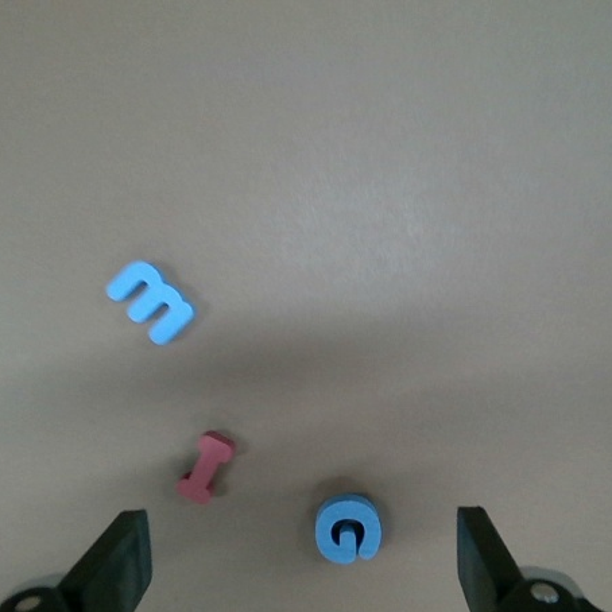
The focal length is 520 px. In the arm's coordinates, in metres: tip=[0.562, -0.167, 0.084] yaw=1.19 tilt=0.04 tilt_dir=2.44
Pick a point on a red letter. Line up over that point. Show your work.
Red letter: pixel (206, 467)
Going straight down, the gripper lands at: (311, 437)
Gap right in the picture: about -0.049 m
Gap up in the picture: about -0.011 m
Picture right, in the arm's axes = (cos(yaw), sin(yaw)) = (cos(1.19), sin(1.19)) = (0.372, 0.928)
Picture up, in the arm's axes = (-sin(yaw), cos(yaw)) = (-0.928, 0.372)
Move = gap right * picture right + gap up * picture up = -0.049 * (0.372, 0.928) + (-0.011) * (-0.928, 0.372) = (-0.008, -0.050) m
New position = tip + move = (0.562, -0.167) + (-0.008, -0.050) = (0.554, -0.217) m
Length of the move = sqrt((-0.008)^2 + (-0.050)^2) = 0.051 m
Lined up to begin with (within 0.02 m)? 0.051 >= 0.02, so no
